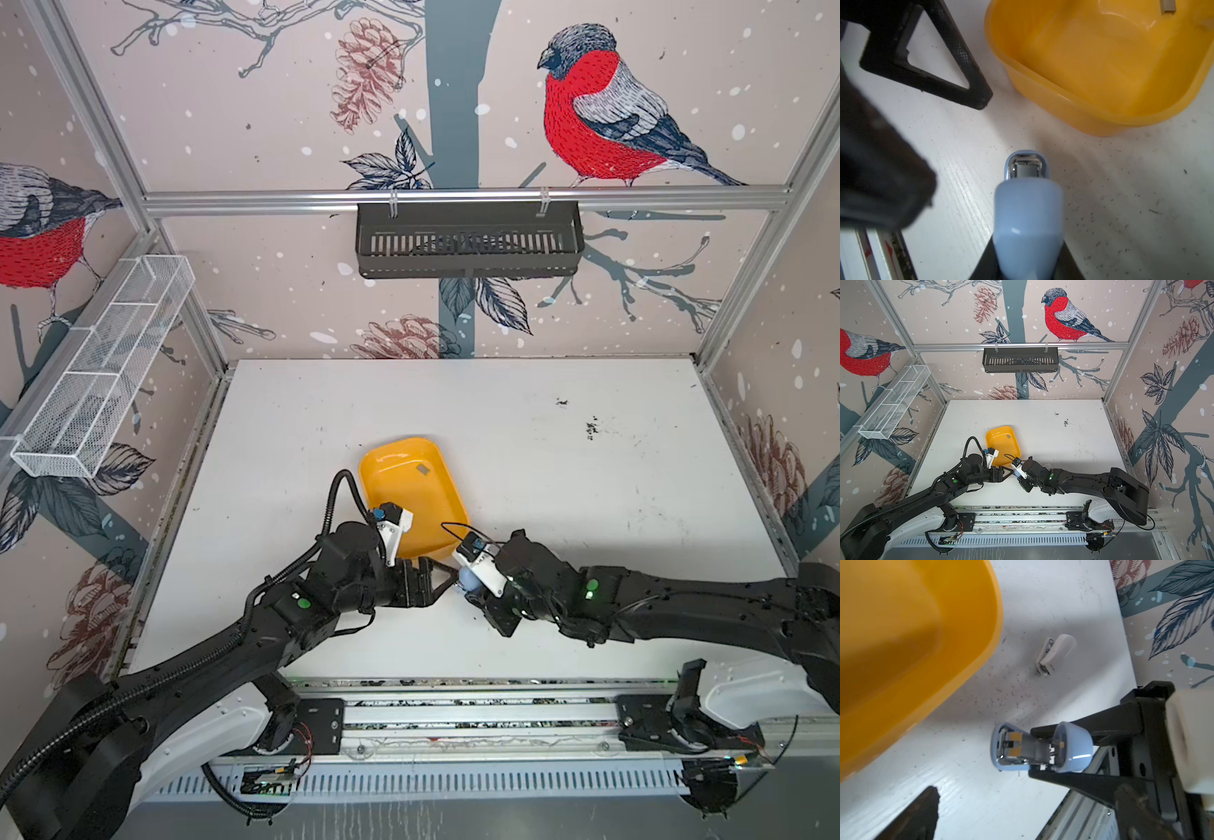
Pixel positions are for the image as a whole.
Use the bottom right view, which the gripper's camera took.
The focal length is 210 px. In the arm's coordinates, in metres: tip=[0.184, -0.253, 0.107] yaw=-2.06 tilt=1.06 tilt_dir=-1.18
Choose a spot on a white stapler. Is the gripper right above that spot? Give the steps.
White stapler: pixel (1056, 653)
Going straight down, the gripper lands at: (927, 774)
Gap right in the image ≈ 0.129 m
Gap up in the image ≈ 0.120 m
Image right, in the arm's axes = (cos(yaw), sin(yaw)) = (cos(-2.06), sin(-2.06)) = (-0.470, -0.883)
Image up, in the arm's axes = (-sin(yaw), cos(yaw)) = (0.883, -0.470)
Move = gap right × image right + gap up × image up = 0.129 × (-0.470, -0.883) + 0.120 × (0.883, -0.470) = (0.045, -0.170) m
Goal = tip + move = (0.184, -0.253) + (0.045, -0.170) = (0.229, -0.423) m
Distance to move = √(0.045² + (-0.170)²) = 0.176 m
Lined up (within 0.02 m)? 0.176 ≥ 0.02, so no
